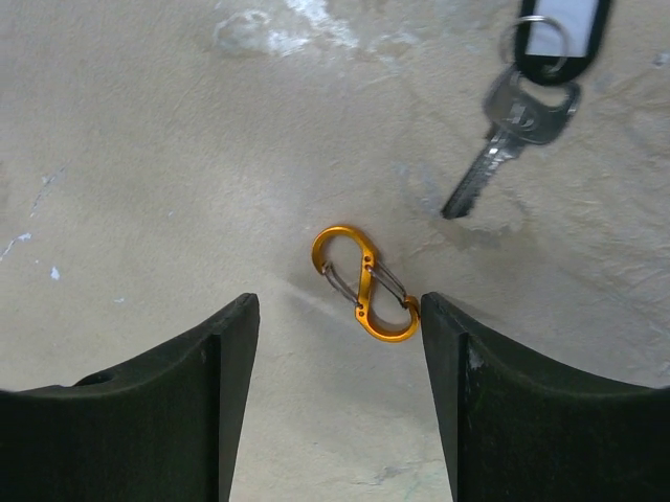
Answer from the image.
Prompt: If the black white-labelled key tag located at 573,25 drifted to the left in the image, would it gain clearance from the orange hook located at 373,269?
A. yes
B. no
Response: B. no

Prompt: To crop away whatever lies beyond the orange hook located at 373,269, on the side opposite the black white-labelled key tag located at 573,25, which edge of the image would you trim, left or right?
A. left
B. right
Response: A. left

